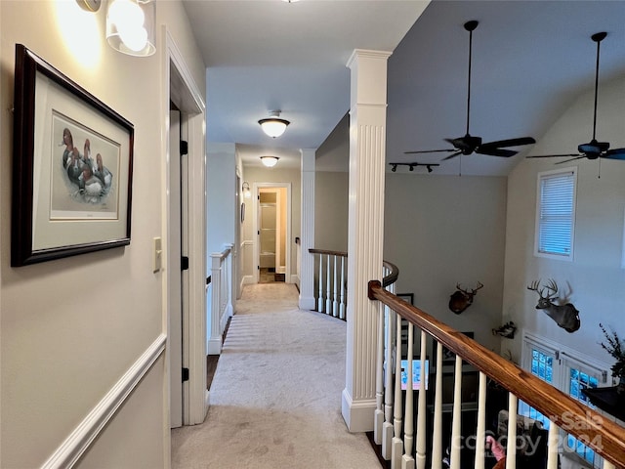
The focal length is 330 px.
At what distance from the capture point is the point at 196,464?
5.65ft

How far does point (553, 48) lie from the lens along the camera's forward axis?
3.38 meters

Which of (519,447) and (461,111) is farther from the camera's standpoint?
(461,111)

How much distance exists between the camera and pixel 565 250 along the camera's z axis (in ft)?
16.8

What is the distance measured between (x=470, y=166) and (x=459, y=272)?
78.4 inches

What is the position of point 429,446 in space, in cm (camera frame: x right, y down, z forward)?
(108, 195, 308)

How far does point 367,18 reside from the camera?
166 cm

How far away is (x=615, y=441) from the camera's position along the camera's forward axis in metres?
0.66

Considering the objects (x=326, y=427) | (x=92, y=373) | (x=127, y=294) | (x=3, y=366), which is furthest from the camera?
(x=326, y=427)

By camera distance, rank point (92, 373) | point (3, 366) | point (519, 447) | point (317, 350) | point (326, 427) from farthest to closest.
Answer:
point (317, 350), point (326, 427), point (519, 447), point (92, 373), point (3, 366)

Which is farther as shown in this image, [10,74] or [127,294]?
[127,294]

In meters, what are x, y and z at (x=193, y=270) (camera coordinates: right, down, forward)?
(-0.74, 0.22, 2.07)

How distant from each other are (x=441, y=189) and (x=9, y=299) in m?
6.56

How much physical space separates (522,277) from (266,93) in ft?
18.5

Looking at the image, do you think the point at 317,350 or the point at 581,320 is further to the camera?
the point at 581,320

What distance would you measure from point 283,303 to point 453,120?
12.3 ft

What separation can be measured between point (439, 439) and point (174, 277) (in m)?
1.61

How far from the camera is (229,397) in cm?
240

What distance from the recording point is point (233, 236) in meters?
4.83

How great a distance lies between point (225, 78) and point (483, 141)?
183 inches

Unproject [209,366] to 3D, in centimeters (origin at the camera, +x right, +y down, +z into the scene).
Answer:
(-90, 115, 291)

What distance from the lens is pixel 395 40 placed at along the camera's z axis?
1891mm

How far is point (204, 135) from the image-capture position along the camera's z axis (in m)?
2.16
